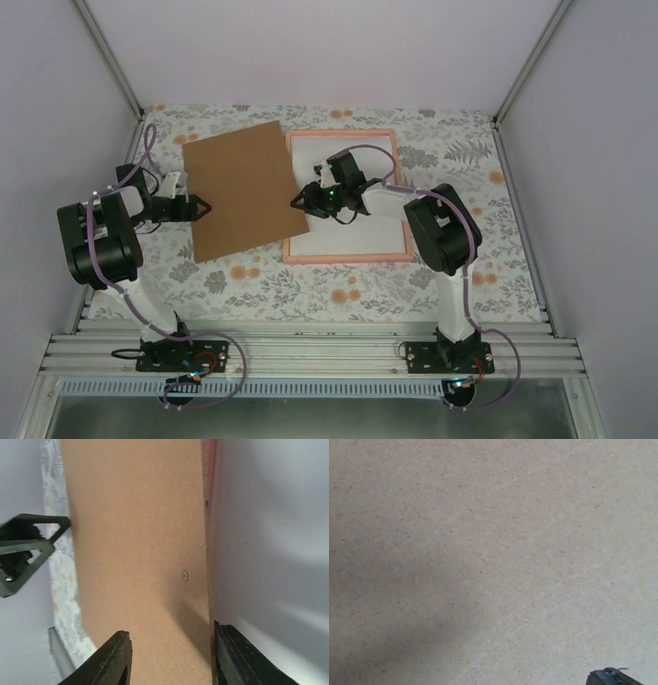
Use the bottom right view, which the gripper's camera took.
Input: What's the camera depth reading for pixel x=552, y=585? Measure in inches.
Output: 6 in
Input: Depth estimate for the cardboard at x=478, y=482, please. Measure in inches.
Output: 5 in
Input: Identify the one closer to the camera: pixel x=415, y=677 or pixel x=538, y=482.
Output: pixel x=415, y=677
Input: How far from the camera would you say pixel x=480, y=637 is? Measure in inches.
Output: 5 in
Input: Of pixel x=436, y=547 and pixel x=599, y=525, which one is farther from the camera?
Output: pixel x=599, y=525
